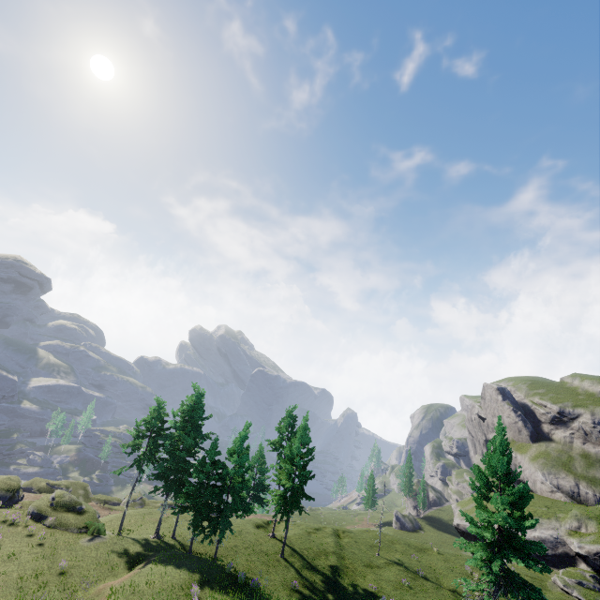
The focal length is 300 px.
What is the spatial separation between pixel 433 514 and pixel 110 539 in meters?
73.7

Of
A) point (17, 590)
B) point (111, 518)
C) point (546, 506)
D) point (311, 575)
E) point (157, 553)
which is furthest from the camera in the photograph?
point (546, 506)

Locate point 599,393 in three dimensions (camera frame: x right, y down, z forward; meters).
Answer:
(60.87, 18.96, 60.97)

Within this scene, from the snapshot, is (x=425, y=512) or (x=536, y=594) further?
(x=425, y=512)

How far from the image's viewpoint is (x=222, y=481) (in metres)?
26.4

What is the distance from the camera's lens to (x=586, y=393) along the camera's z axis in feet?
206

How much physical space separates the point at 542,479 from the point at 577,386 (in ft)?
87.2

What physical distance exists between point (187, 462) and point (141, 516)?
13292 millimetres

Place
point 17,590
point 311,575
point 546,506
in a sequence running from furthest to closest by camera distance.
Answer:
point 546,506 > point 311,575 > point 17,590

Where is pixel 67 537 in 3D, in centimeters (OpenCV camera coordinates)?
(-1924, 1963, 2478)

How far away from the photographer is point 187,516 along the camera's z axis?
119 ft

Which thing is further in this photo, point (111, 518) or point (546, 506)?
point (546, 506)

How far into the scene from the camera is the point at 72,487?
177ft

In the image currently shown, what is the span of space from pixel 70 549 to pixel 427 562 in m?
35.7

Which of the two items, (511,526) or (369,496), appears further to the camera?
(369,496)

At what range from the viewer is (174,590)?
18.8 metres

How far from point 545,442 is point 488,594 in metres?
55.1

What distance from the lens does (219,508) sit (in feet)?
83.3

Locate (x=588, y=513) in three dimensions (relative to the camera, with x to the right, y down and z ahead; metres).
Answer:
(37.66, 27.86, 39.19)

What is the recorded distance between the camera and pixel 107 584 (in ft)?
63.7

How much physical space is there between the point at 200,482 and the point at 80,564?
9.20 meters

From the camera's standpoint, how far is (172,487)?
2725 cm

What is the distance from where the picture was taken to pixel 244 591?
2014 cm
